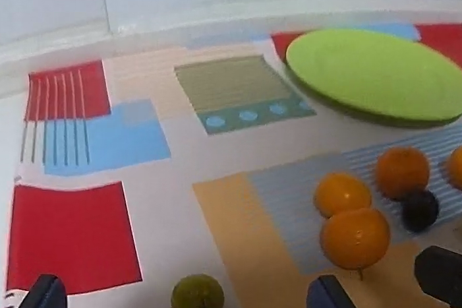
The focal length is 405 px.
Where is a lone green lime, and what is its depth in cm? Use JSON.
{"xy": [196, 299], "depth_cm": 19.5}
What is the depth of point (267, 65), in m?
0.433
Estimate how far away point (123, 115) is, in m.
0.375
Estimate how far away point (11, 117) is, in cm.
39.4
